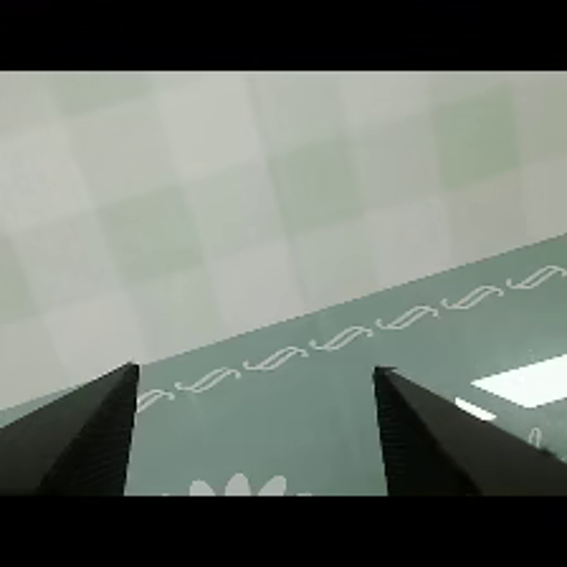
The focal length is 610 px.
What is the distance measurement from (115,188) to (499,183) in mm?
183

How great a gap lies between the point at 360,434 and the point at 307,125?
0.538 feet

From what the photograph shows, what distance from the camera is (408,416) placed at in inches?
3.88

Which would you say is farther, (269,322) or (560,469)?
(269,322)

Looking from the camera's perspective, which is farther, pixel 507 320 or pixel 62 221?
pixel 507 320

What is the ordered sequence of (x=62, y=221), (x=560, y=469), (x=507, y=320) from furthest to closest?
(x=507, y=320), (x=62, y=221), (x=560, y=469)

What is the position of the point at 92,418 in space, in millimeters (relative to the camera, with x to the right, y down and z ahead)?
(-26, 19, 92)

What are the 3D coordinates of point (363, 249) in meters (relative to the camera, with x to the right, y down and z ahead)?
(0.048, -0.021, 0.295)

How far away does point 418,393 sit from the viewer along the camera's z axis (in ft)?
0.338

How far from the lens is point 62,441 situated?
8.3cm

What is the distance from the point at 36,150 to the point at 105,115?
33 millimetres

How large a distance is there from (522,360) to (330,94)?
17.6cm

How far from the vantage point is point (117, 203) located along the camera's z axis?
0.272 m

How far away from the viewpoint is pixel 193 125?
26.6 cm

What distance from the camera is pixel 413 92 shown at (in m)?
0.276

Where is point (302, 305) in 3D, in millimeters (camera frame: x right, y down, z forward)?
(19, 6, 299)

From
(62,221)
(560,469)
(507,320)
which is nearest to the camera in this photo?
(560,469)

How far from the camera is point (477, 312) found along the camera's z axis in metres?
0.315

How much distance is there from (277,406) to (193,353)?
0.053 metres

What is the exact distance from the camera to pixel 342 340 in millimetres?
309

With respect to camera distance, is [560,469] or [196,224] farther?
[196,224]

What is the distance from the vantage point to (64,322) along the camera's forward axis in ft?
0.933

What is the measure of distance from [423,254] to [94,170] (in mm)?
161
